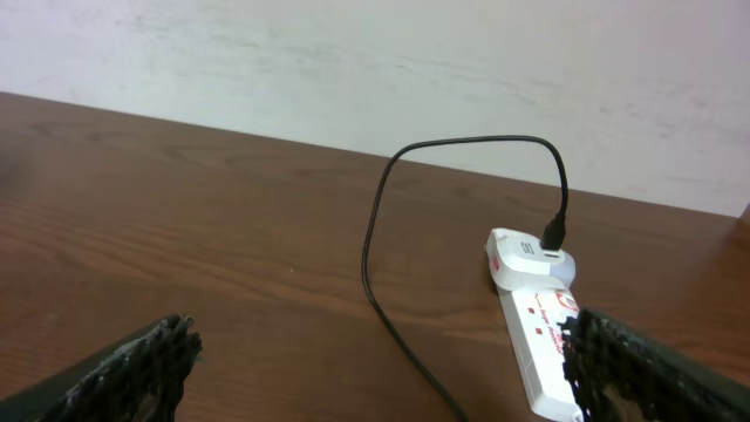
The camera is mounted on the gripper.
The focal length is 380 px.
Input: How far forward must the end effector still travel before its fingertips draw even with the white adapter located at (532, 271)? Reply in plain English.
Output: The remaining forward travel before the fingers are even with the white adapter located at (532, 271) is 20.5 cm.
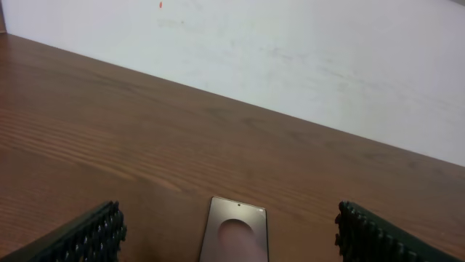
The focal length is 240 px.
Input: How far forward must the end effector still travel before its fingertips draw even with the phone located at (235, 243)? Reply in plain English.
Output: The remaining forward travel before the fingers are even with the phone located at (235, 243) is 11.7 cm.
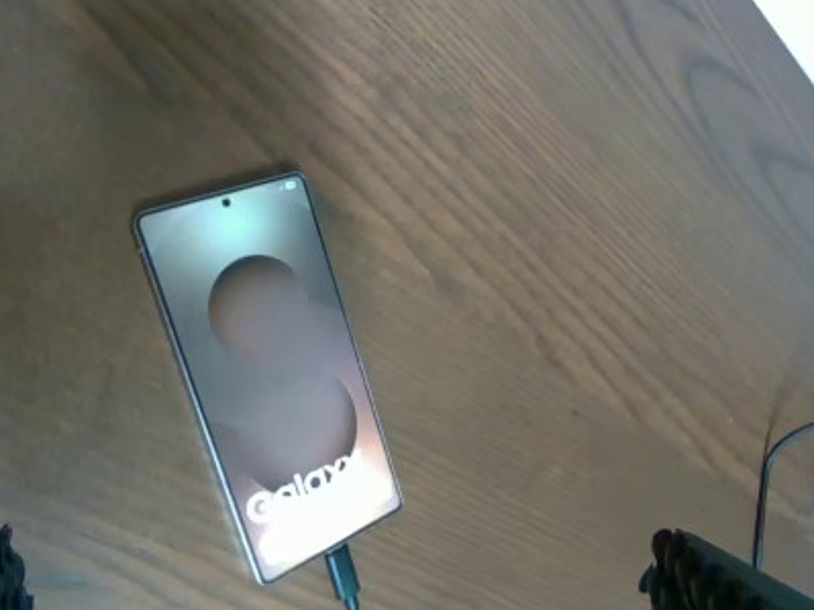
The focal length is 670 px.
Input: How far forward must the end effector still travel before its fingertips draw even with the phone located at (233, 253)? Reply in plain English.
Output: The remaining forward travel before the fingers are even with the phone located at (233, 253) is 18.7 cm.
